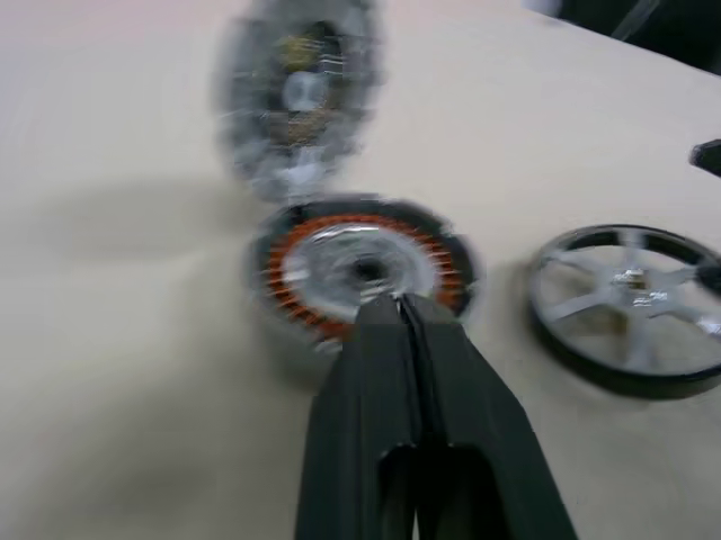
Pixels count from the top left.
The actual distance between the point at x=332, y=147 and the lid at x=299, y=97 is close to 3.0 centimeters.
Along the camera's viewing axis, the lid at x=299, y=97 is 17.9 centimeters out.
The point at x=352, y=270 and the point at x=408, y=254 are 2.6 centimeters apart.
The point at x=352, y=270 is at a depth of 17.7 centimeters.
